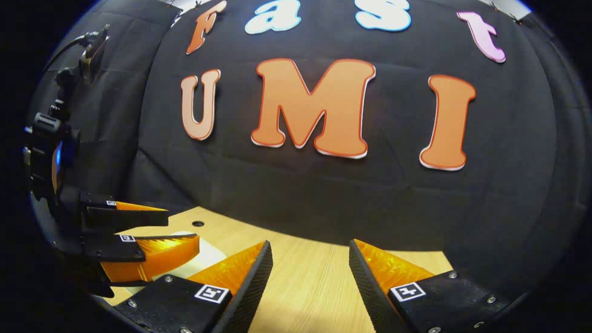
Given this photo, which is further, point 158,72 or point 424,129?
point 158,72

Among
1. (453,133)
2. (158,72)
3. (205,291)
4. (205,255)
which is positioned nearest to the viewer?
(205,291)

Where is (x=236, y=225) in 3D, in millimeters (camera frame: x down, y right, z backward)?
(256, -230, -711)

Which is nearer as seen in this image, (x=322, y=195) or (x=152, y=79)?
(x=322, y=195)

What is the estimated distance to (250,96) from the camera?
1.938ft

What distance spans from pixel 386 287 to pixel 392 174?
48.6cm

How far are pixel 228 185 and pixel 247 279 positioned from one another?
643 millimetres

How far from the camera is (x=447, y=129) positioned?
421 millimetres

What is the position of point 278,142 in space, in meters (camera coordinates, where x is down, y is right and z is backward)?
(-0.083, -0.051, -0.585)

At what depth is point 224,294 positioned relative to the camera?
0.218ft

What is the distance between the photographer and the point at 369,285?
0.084 meters

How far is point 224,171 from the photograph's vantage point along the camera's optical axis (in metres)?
0.682

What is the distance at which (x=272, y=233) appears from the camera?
697 mm

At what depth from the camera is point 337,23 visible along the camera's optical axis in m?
0.448

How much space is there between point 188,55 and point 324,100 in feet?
2.176

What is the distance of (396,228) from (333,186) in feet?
0.853

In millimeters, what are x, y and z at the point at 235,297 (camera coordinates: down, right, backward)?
(69, -29, -71)

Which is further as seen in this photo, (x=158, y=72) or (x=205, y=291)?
(x=158, y=72)

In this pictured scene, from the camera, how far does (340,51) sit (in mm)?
470

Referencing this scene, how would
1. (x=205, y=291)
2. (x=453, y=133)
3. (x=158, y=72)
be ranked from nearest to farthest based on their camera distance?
(x=205, y=291) → (x=453, y=133) → (x=158, y=72)

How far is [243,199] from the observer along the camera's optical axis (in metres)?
0.688

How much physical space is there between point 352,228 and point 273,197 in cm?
28.0

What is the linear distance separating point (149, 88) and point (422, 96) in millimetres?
1177
